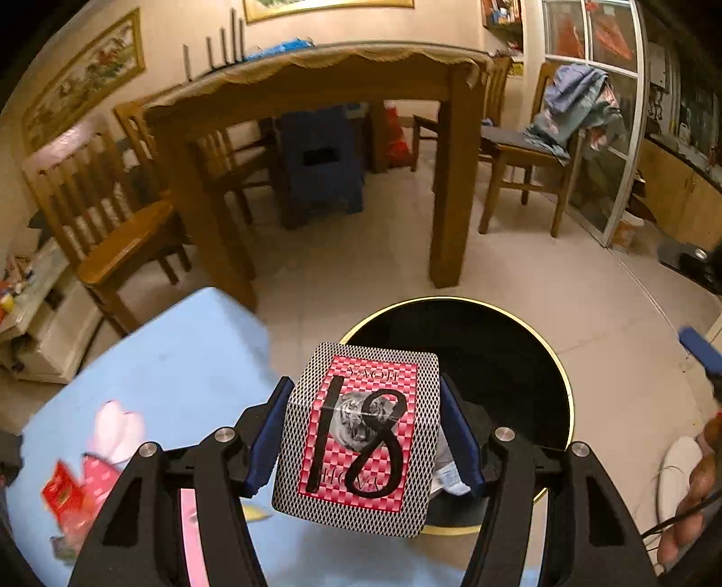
Estimate the distance from the camera to the light blue cartoon-print cloth @ column 181, row 352. I need it in centimetres. A rough figure will do. (Use "None" if it's out of view.) -> About 24 cm.
Please tell me the depth of the point at column 367, row 196 as seen from the camera. I need it in centimetres. A rough figure will do. -> About 151 cm.
Could you check which is nearer to the camera, the point at column 186, row 368 or the point at column 304, row 452? -> The point at column 304, row 452.
